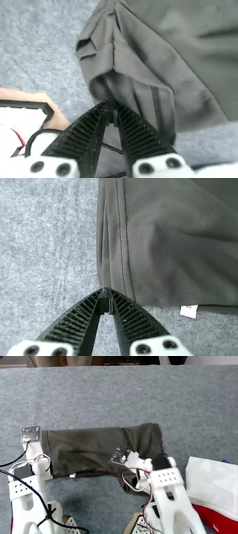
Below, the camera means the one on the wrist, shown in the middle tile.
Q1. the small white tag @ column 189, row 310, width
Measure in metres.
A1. 0.015 metres

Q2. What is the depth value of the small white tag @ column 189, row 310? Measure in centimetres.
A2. 16.2 centimetres

